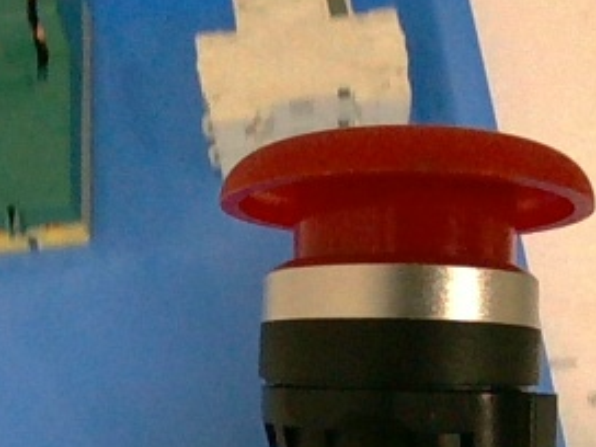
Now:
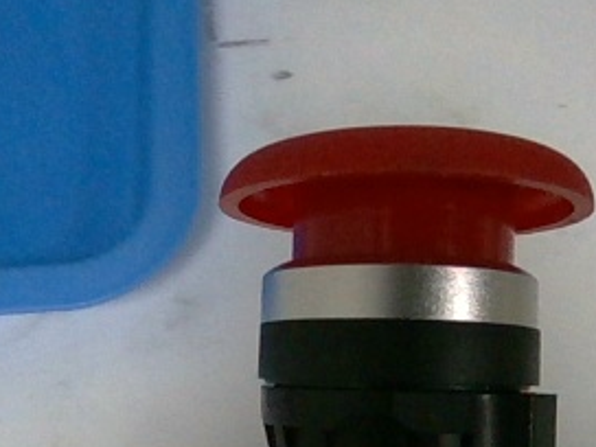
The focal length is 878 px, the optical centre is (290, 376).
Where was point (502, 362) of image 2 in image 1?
on the gripper
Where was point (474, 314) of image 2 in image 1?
moved
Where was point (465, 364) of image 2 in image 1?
moved
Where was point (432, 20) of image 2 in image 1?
hidden
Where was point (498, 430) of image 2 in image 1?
on the gripper
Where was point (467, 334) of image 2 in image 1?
moved
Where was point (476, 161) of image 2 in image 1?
on the gripper
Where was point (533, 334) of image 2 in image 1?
on the gripper
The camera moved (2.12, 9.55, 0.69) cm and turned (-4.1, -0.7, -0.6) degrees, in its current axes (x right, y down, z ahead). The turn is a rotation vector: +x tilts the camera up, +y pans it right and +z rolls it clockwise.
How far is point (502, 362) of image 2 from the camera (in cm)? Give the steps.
Same point in image 1: it moves with the camera, so can't triangulate
Depth by eye ~ 8.1 cm
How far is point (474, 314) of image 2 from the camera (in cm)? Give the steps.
Same point in image 1: it moved, so can't triangulate
Depth by eye ~ 8.0 cm
